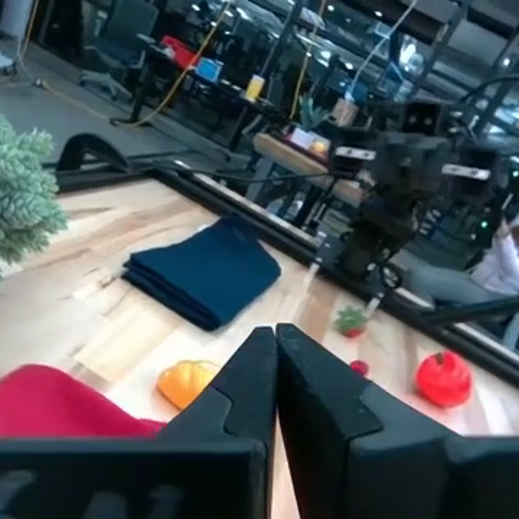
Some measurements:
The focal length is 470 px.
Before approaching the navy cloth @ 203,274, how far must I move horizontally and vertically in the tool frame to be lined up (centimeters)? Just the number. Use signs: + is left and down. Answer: [4.0, 13.4]
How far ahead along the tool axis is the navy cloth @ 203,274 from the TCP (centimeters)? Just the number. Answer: 39.1
